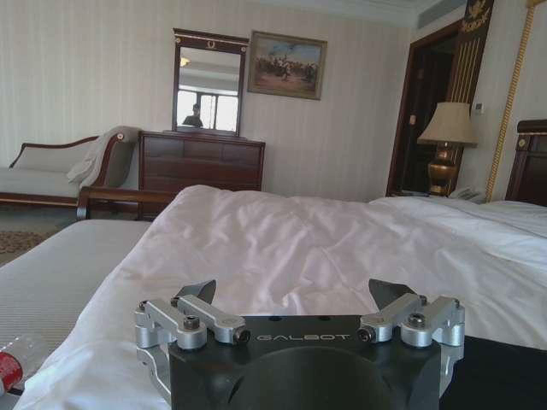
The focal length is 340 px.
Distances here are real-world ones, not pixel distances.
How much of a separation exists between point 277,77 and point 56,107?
2.221 meters

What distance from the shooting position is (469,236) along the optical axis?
4.128ft

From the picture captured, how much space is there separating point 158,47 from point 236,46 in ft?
2.517

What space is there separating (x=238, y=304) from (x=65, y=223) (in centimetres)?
292.9

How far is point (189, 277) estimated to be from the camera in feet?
2.134

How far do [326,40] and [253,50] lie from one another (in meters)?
0.789

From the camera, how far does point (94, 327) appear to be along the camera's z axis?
412 millimetres

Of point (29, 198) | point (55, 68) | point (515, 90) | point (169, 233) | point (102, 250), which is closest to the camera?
point (169, 233)

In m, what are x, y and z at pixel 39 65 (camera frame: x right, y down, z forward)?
(-2.244, -1.377, 3.182)

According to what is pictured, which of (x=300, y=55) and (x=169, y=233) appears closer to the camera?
(x=169, y=233)

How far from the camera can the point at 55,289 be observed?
91.7 centimetres

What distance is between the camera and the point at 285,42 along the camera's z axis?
349.7 cm

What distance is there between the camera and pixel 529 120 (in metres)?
2.187

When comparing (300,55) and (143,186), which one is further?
(300,55)

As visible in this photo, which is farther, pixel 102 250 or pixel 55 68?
pixel 55 68

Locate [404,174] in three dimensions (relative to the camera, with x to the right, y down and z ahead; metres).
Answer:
(1.473, -0.399, 3.831)

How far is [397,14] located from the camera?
363.1 centimetres

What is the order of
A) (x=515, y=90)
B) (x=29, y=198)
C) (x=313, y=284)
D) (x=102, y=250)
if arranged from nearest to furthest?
(x=313, y=284) → (x=102, y=250) → (x=515, y=90) → (x=29, y=198)

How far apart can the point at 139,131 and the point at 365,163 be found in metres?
2.446

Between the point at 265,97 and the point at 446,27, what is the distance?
5.982 ft

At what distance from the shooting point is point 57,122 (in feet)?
10.870

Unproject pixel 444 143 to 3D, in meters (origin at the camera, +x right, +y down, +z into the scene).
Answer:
(1.297, -0.510, 2.566)

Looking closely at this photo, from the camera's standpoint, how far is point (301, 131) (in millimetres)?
3731
